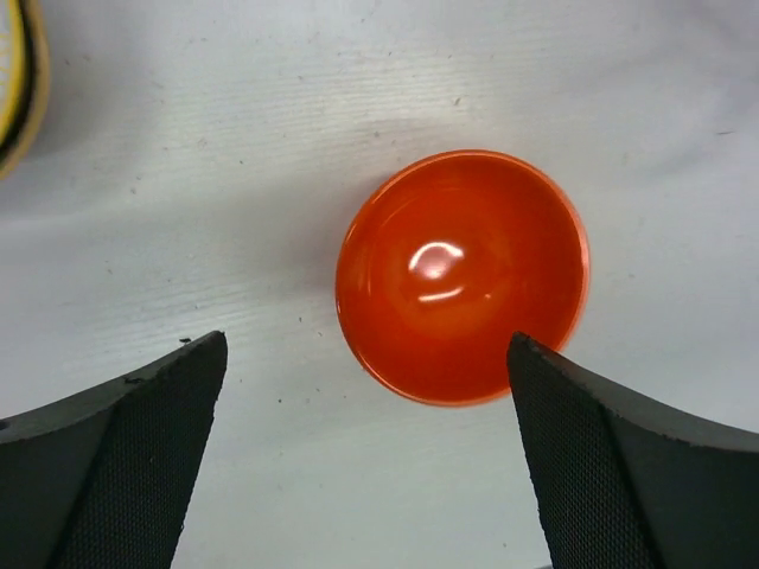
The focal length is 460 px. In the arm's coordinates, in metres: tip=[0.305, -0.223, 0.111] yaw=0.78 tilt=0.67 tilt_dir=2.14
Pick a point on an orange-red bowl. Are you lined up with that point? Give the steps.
Orange-red bowl: at (465, 254)
Going straight down, the gripper lands at: (349, 329)
Error right in the picture ~ 0.061 m
Error up in the picture ~ 0.025 m
Picture right, in the arm's axes = (cos(yaw), sin(yaw)) = (cos(0.78), sin(0.78)) = (0.711, 0.703)
Picture up, in the arm's axes = (-sin(yaw), cos(yaw)) = (-0.703, 0.711)
Move = error right * picture right + error up * picture up = 0.061 * (0.711, 0.703) + 0.025 * (-0.703, 0.711) = (0.026, 0.061) m
Target = tip + move = (0.305, -0.223) + (0.026, 0.061) = (0.331, -0.162) m
Distance to move = sqrt(0.026**2 + 0.061**2) = 0.066 m
Lined up (within 0.02 m)? 0.066 >= 0.02, so no
